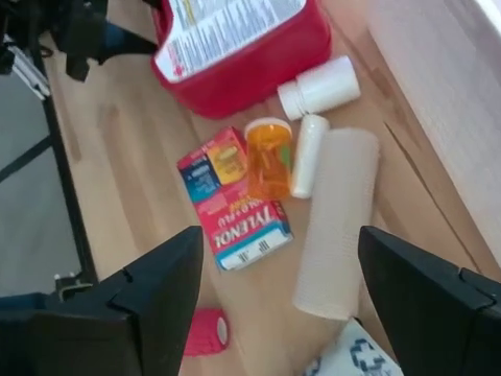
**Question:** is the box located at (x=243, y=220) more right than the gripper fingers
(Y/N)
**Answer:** N

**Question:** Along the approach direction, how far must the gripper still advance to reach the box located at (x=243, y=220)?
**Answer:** 19.9 cm from the fingertips.

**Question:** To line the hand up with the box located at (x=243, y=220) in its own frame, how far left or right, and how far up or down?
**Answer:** It's 2.3 cm left and 8.8 cm down.

